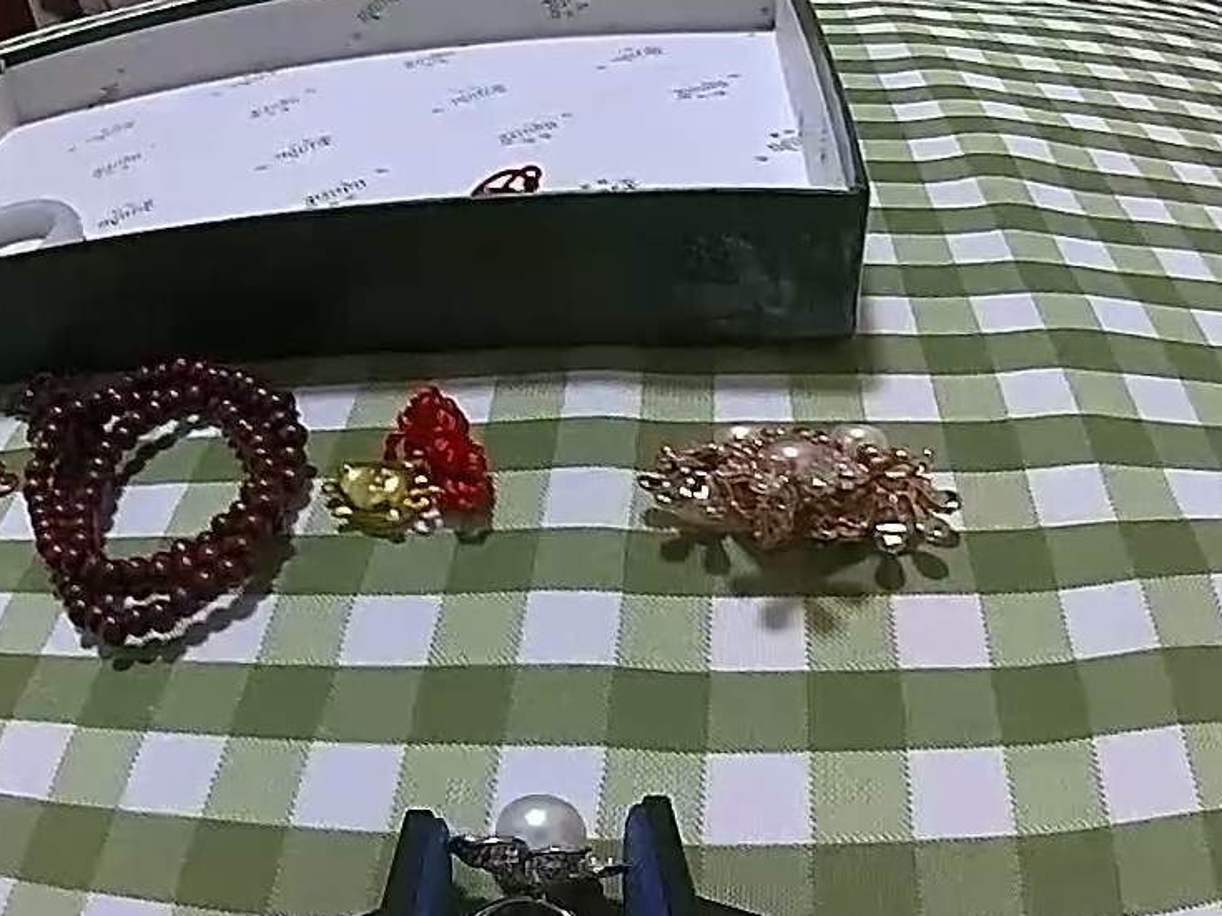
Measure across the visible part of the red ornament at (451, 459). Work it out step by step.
Real size ≈ 2.2 cm
Opposite edges: (402, 412), (493, 500)
Size in pixels = √((493 − 402)² + (500 − 412)²) = 127 px
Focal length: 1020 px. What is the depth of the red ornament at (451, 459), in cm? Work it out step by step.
Depth = focal length × real size / size in pixels = 1020 × 2.2 / 127 = 17.7 cm
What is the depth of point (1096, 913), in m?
0.113
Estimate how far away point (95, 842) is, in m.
0.139
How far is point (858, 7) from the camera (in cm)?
35.6
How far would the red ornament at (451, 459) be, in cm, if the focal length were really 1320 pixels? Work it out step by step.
Depth = focal length × real size / size in pixels = 1320 × 2.2 / 127 = 22.9 cm
